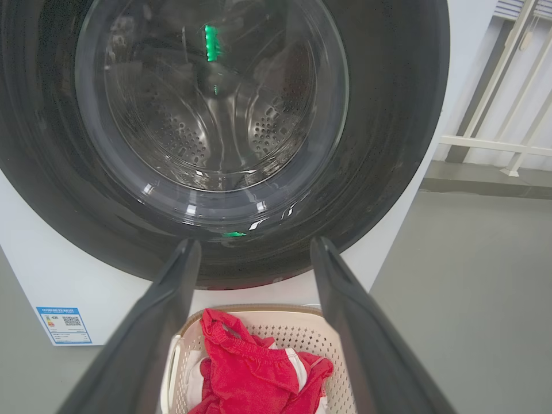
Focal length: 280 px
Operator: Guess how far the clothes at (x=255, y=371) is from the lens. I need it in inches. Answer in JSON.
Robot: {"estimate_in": 17.3}
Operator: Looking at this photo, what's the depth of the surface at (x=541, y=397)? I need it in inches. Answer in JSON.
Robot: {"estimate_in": 24.8}
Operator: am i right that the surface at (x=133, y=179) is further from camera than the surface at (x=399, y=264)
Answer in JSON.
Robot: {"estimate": false}
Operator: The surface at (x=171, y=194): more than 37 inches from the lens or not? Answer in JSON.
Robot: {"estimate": false}
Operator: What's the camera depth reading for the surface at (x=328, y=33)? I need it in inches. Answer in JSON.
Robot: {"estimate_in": 12.4}
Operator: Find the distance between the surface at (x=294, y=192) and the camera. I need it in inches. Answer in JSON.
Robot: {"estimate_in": 16.3}
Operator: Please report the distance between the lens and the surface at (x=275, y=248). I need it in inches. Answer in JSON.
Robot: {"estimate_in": 15.9}
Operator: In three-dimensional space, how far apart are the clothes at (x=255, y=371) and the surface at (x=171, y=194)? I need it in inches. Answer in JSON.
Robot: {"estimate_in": 12.3}
